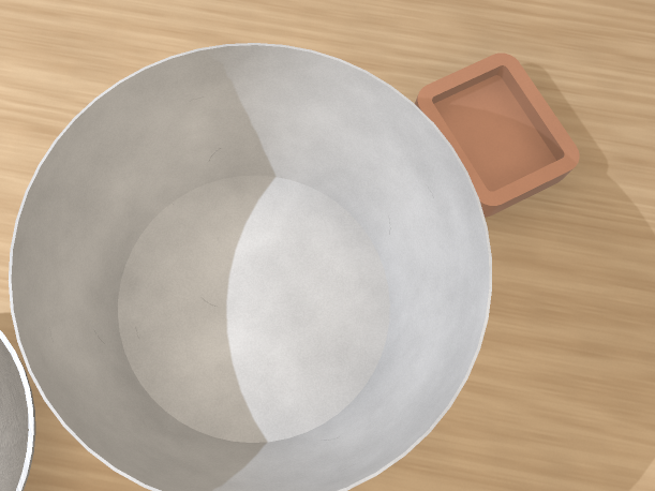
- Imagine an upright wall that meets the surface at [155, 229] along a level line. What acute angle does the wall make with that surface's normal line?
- 0°
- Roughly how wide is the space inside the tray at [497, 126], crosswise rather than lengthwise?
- 47 mm
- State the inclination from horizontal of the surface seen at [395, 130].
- 81°
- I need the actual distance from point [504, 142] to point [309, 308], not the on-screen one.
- 142 mm
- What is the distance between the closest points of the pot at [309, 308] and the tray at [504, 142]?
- 45 mm
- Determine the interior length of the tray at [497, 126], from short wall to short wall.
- 61 mm
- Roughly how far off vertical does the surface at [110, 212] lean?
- 21°
